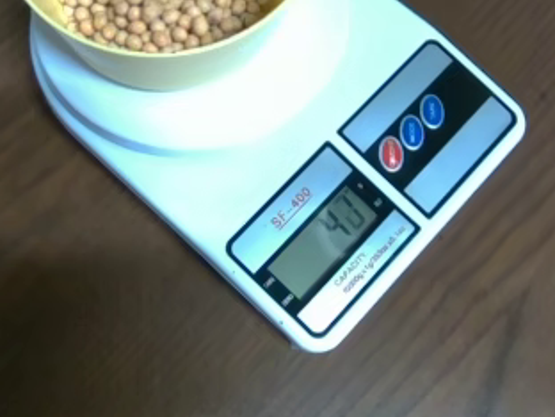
Q: What's the depth to the display seen at x=344, y=218? Use centimeters.
A: 24.8 cm
Q: What gripper opening do I need for the display seen at x=344, y=218? Use centimeters.
A: 1.9 cm
Q: How long is the display seen at x=344, y=218? Use centimeters.
A: 5.1 cm
